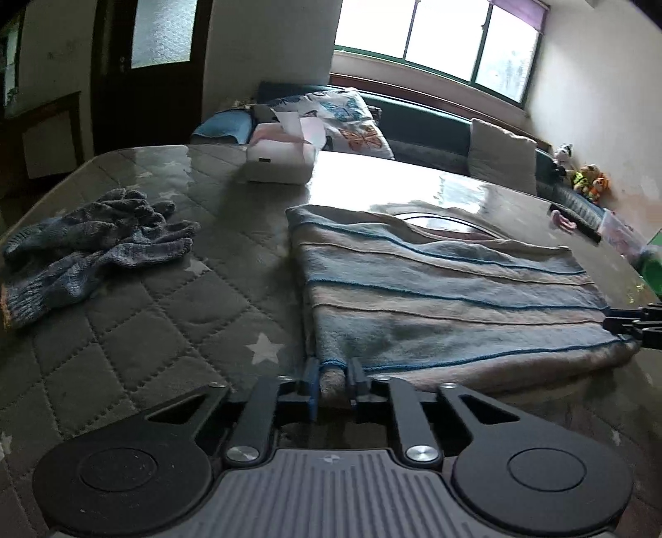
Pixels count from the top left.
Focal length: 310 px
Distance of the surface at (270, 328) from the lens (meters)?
0.203 meters
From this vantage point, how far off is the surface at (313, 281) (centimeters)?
21.0 centimeters
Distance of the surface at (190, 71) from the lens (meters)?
1.495 meters
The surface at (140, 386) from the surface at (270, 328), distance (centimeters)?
9.5 centimeters
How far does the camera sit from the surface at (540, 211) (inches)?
22.0 inches
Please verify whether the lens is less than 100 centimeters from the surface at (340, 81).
no
